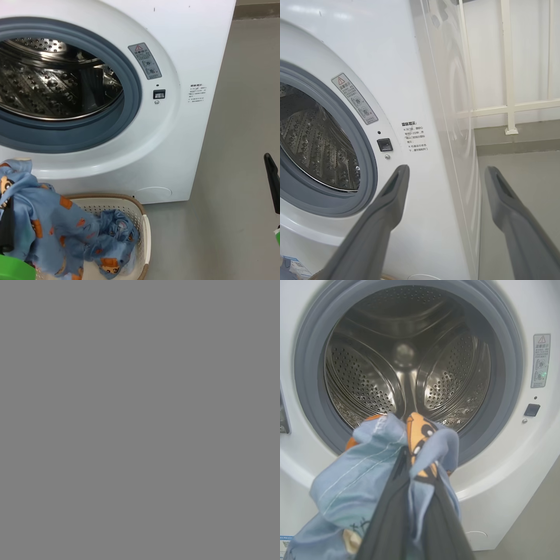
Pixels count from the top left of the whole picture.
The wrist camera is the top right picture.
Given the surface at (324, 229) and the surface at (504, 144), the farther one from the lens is the surface at (504, 144).
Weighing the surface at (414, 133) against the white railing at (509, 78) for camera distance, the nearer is the surface at (414, 133).
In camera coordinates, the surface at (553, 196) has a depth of 0.68 m.
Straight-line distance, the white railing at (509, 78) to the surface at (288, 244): 1.05 m.
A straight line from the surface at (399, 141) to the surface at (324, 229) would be 0.36 m long.
